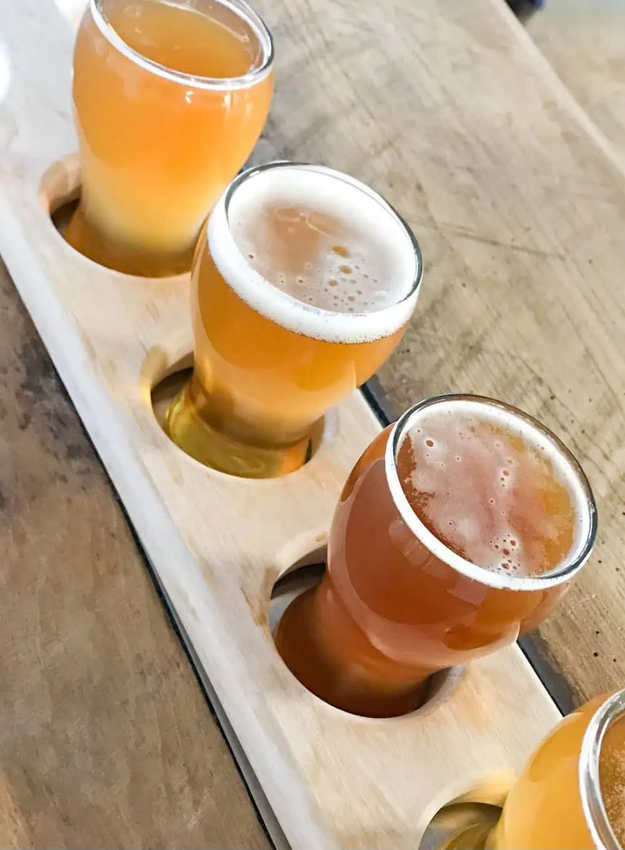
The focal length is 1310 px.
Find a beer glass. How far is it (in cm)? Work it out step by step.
Location: (437, 553)
Opposite edges: (315, 691), (547, 431)
Size in pixels = sqrt((547 - 315)**2 + (691 - 431)**2) = 348 px
Real size ~ 8.8 cm
Depth = focal length * real size / size in pixels = 1310 * 8.8 / 348 = 33.1 cm
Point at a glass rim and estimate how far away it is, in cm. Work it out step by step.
Location: (295, 301)
Opposite edges: (232, 182), (415, 301)
Size in pixels = sqrt((415 - 232)**2 + (301 - 182)**2) = 218 px
Real size ~ 5.9 cm
Depth = focal length * real size / size in pixels = 1310 * 5.9 / 218 = 35.5 cm
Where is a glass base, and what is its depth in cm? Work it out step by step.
Location: (335, 672)
Opposite edges: (277, 625), (400, 715)
Size in pixels = sqrt((400 - 277)**2 + (715 - 625)**2) = 152 px
Real size ~ 4.3 cm
Depth = focal length * real size / size in pixels = 1310 * 4.3 / 152 = 37.1 cm
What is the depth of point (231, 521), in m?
0.360
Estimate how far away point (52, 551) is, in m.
0.359
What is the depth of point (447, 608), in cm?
31.4
